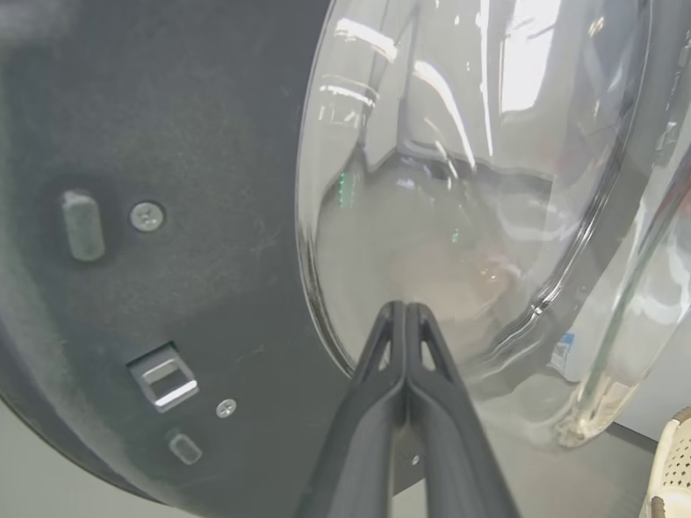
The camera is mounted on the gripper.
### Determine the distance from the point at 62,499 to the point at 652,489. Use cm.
about 66.3cm

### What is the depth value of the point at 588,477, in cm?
about 51.2cm

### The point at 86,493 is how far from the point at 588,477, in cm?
about 63.4cm

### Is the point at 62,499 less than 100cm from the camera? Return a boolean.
true

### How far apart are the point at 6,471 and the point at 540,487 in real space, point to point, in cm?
about 68.2cm

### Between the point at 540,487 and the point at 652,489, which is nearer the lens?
the point at 652,489

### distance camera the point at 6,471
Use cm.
about 58.0cm

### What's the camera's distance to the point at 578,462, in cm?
about 53.1cm

